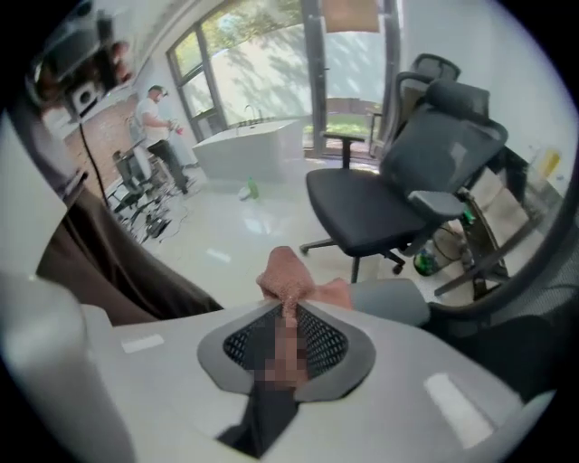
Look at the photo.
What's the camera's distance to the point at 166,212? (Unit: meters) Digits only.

1.52

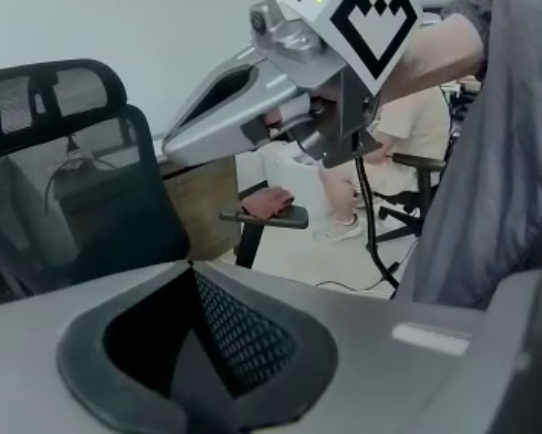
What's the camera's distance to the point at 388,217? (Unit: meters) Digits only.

1.75

